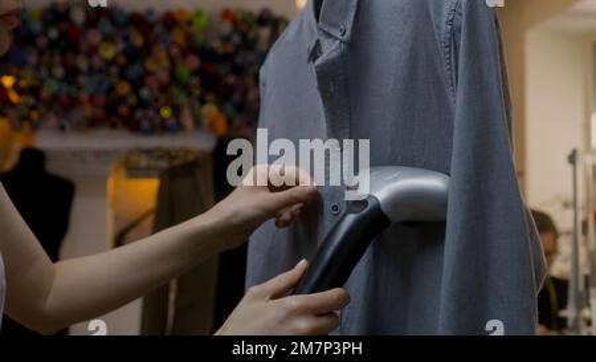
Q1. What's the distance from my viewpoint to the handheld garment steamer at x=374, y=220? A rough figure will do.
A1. 108 centimeters, roughly.

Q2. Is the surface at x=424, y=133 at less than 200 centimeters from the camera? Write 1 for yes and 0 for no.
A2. 1

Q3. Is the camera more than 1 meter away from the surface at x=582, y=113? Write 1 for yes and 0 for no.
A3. 1

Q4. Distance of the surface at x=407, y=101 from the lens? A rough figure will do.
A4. It's about 111 centimeters away.

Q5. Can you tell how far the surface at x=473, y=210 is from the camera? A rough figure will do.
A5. It's 102 centimeters away.

